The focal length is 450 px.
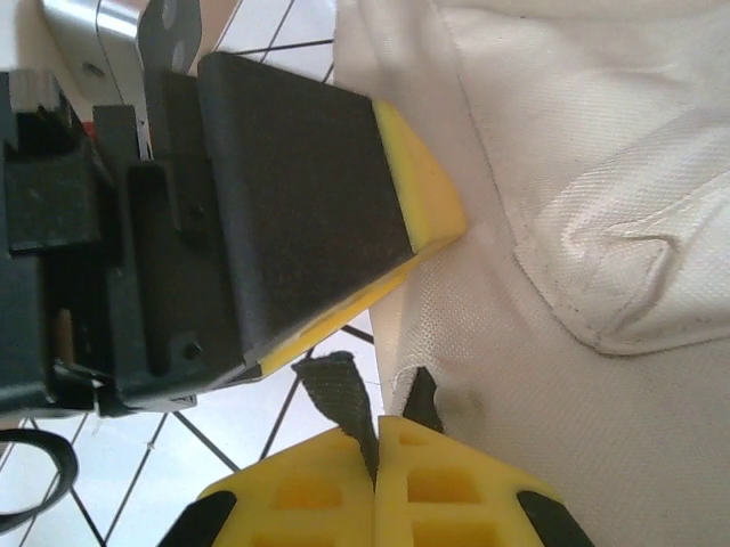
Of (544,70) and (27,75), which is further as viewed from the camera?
(544,70)

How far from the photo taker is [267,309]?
76mm

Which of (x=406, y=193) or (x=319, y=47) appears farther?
(x=319, y=47)

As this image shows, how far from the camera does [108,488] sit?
1.044 ft

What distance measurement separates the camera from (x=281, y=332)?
7.6 centimetres

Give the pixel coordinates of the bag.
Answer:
[593,171]

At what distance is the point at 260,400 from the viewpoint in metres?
0.264

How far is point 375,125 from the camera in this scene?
0.301 ft

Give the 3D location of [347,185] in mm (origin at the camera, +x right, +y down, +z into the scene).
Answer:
(-3, -18, 86)

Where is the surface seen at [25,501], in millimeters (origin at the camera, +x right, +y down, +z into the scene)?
(-285, 188, 375)

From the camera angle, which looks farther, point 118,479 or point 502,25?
point 118,479

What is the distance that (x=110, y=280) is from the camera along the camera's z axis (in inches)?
3.03

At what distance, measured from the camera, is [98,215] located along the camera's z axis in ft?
0.236

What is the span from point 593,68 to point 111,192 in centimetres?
13.1

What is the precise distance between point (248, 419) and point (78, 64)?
20.2 centimetres

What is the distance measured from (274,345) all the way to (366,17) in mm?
168

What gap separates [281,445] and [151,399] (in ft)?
0.614

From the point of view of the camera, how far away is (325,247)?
0.266 ft
